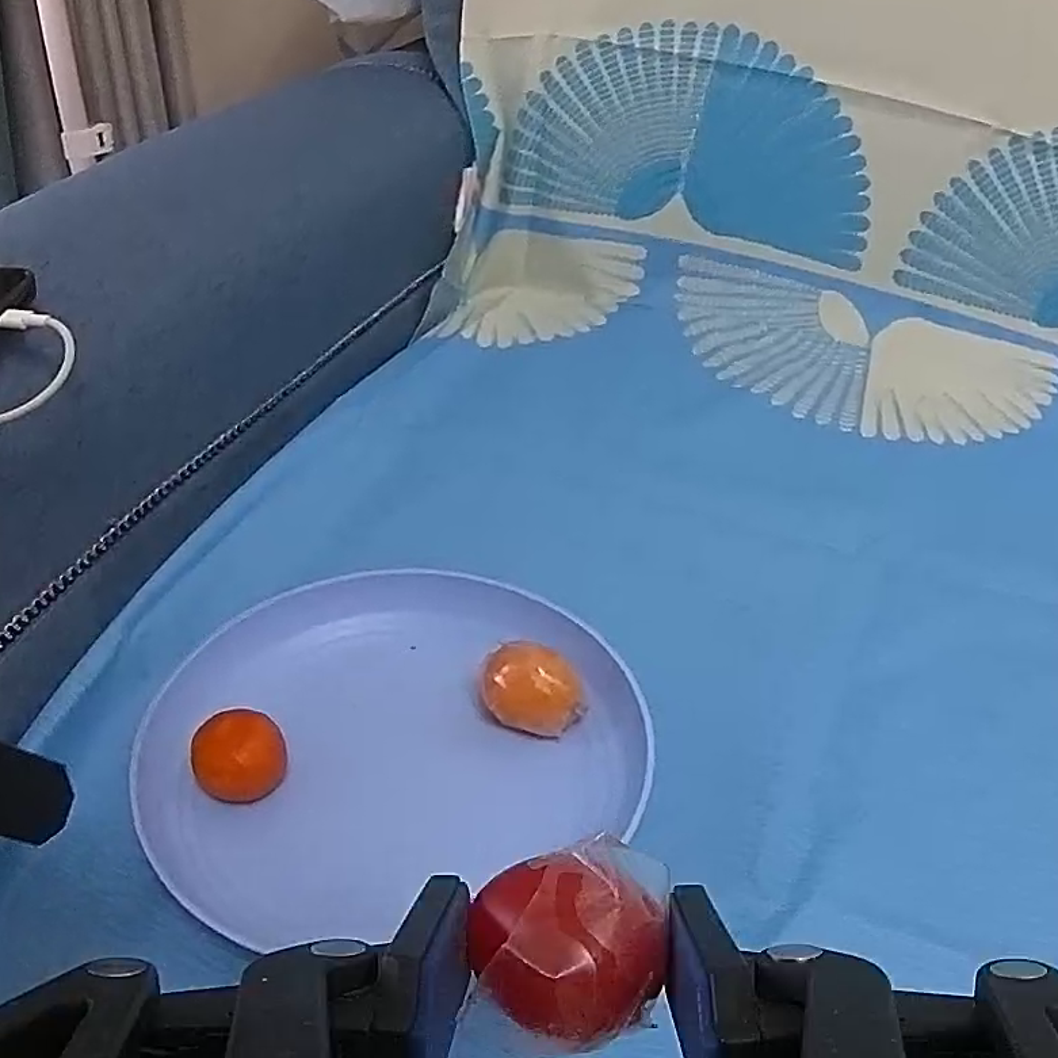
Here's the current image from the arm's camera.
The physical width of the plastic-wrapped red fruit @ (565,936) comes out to 25 millimeters.
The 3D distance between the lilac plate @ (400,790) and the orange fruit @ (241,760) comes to 62 millimeters.
